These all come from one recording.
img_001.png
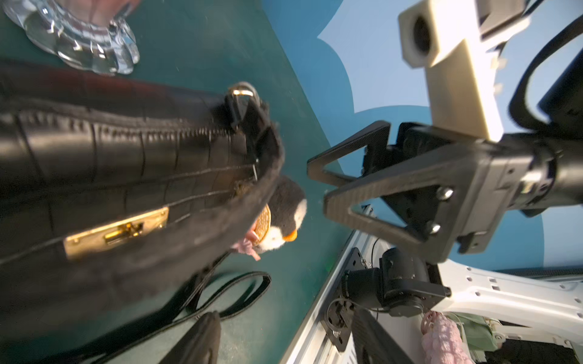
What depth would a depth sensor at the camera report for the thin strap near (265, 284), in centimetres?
Roughly 25 cm from the viewpoint.
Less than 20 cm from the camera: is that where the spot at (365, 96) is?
no
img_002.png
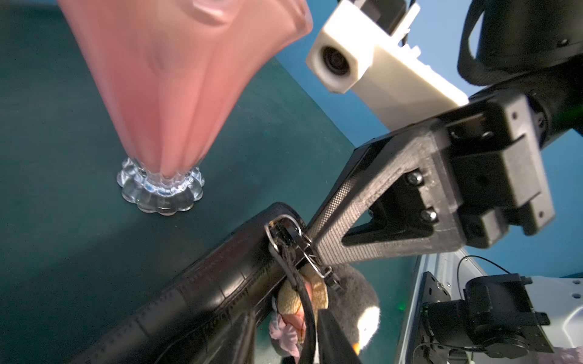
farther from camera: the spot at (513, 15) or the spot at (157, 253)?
I think the spot at (157, 253).
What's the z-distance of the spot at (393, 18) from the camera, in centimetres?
Looks like 9 cm.
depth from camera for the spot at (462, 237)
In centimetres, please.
10 cm or so.
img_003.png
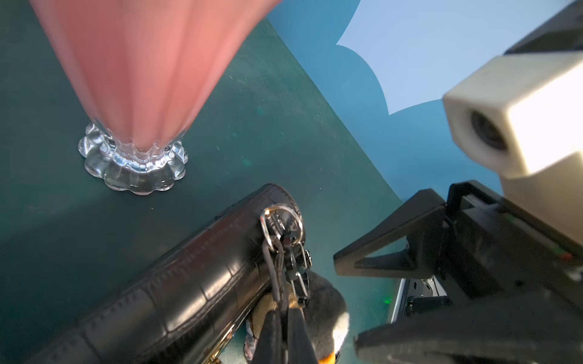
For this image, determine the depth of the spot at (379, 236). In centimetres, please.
The spot at (379, 236) sits about 13 cm away.
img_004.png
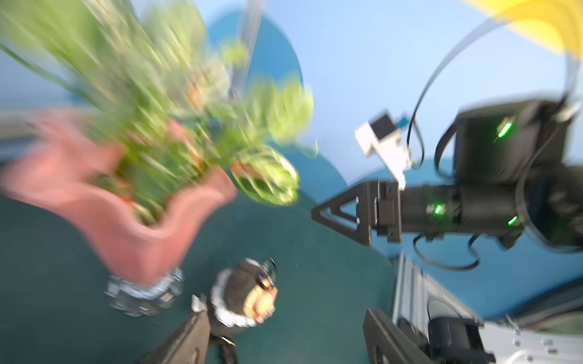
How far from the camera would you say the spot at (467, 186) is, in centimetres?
About 21 cm from the camera.
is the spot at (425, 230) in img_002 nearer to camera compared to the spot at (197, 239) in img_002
yes
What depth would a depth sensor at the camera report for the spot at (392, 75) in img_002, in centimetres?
Roughly 11 cm.
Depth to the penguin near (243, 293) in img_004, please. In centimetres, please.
Close to 27 cm.
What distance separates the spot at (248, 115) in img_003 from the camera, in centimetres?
Close to 32 cm.
